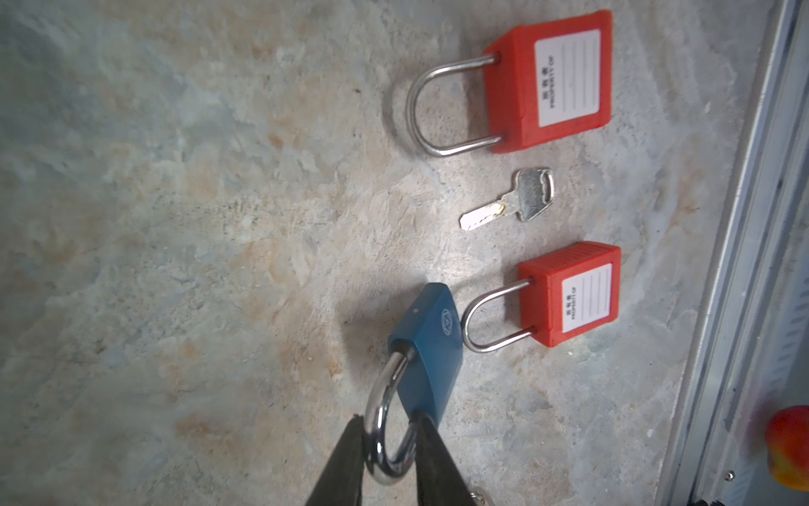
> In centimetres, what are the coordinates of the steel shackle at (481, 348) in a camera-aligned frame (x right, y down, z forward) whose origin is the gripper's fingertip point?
(4.8, -1.2, 5.1)
